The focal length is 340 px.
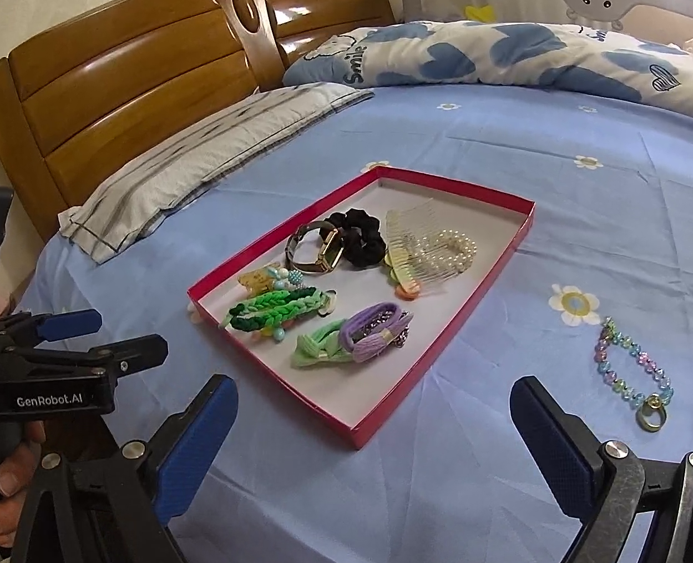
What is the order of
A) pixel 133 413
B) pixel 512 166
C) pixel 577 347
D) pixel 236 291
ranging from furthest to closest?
pixel 512 166
pixel 236 291
pixel 133 413
pixel 577 347

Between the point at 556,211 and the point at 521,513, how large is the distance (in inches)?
12.21

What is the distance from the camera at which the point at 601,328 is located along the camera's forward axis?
0.205 m

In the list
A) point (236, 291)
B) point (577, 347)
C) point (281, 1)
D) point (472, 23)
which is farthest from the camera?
point (281, 1)

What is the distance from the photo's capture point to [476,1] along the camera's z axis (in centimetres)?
113.7

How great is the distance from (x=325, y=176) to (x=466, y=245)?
10.62 inches

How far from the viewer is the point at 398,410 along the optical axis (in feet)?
0.657

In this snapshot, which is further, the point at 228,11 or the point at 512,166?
the point at 228,11

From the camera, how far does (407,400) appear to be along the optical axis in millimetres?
205

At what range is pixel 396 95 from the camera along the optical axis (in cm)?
76.9

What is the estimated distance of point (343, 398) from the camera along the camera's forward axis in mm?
216

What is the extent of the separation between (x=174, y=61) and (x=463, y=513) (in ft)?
3.700

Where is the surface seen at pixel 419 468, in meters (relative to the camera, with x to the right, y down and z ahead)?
(0.039, 0.105, 0.168)

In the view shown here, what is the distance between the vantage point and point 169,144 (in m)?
0.710

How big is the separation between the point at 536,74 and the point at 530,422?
90.0cm

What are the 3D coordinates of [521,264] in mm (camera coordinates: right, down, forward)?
(156, -16, 278)

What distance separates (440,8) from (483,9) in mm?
232

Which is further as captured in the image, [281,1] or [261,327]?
[281,1]

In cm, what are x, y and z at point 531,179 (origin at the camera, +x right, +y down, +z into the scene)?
(23.5, -13.2, 37.9)

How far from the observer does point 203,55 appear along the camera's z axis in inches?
32.03

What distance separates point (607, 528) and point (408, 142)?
56.2 centimetres

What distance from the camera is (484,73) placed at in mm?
721

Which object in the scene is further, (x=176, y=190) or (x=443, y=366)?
(x=176, y=190)
